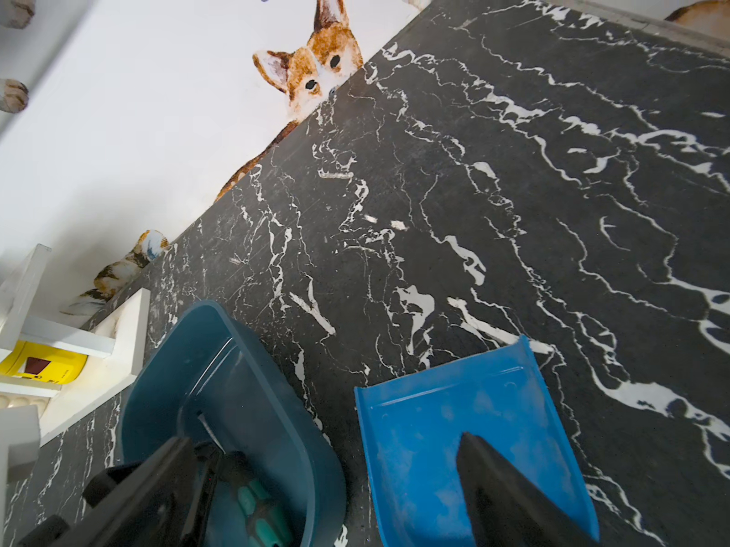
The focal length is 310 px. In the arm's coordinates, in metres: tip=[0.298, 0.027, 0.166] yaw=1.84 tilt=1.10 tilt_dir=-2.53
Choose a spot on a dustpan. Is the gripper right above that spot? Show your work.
Dustpan: at (447, 407)
Spot straight below the gripper: (452, 464)
Error right in the picture ~ 0.003 m
Error up in the picture ~ 0.033 m
Picture right, in the arm's axes = (cos(yaw), sin(yaw)) = (cos(1.84), sin(1.84)) = (-0.266, 0.964)
Picture up, in the arm's axes = (-sin(yaw), cos(yaw)) = (-0.964, -0.266)
Move = error right * picture right + error up * picture up = 0.003 * (-0.266, 0.964) + 0.033 * (-0.964, -0.266) = (-0.033, -0.006) m
Goal = tip + move = (0.298, 0.027) + (-0.033, -0.006) = (0.265, 0.021) m
Length of the move = sqrt((-0.033)**2 + (-0.006)**2) = 0.034 m
Lined up (within 0.02 m)? 0.034 >= 0.02, so no
